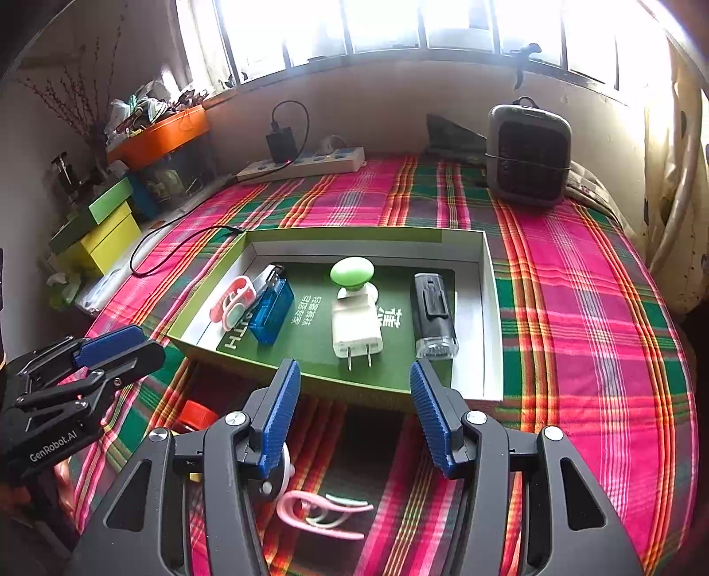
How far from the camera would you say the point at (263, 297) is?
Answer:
About 0.218 m.
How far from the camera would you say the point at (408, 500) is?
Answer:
About 0.120 m.
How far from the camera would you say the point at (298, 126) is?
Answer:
About 0.499 m.
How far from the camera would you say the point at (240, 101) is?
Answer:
About 0.475 m.
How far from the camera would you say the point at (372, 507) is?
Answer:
About 0.120 m.
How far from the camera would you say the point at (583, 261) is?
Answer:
About 0.218 m.
